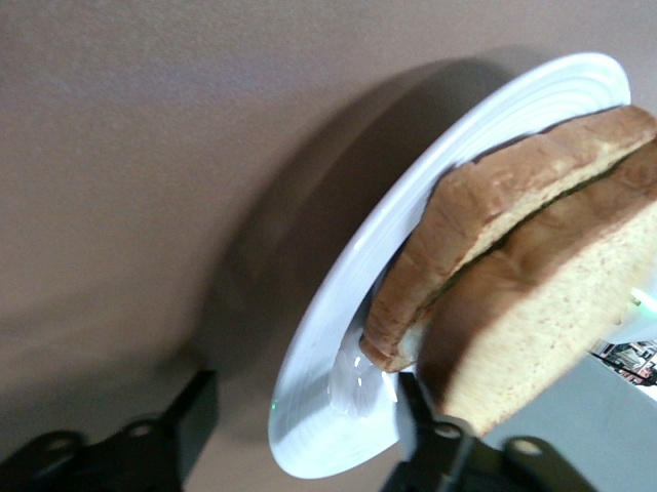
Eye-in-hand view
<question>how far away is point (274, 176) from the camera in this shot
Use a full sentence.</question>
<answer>Measured from the camera, point (274, 176) is 11.8 centimeters away.</answer>
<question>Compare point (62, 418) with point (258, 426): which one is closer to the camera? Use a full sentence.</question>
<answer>Looking at point (62, 418) and point (258, 426), what sits nearer the lens is point (62, 418).</answer>
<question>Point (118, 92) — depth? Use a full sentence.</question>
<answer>Looking through the camera, point (118, 92) is about 8.2 centimeters away.</answer>
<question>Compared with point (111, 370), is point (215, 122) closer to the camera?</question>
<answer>Yep</answer>
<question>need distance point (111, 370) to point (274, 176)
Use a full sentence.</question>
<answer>Point (111, 370) and point (274, 176) are 7.7 centimeters apart.</answer>
